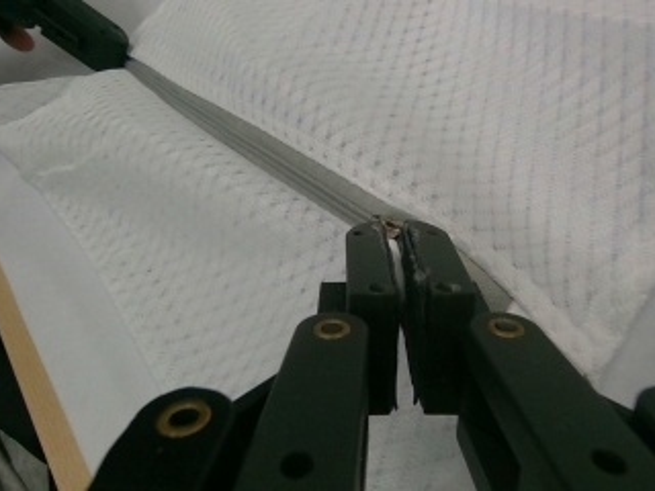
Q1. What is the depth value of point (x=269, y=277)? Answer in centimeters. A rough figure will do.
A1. 15cm

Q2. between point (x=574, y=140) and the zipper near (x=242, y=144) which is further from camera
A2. the zipper near (x=242, y=144)

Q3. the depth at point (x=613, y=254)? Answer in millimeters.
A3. 114mm

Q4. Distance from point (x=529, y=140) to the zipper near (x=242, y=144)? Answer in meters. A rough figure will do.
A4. 0.12m

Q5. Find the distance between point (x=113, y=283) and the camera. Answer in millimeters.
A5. 192mm

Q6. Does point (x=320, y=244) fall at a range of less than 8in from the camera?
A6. yes

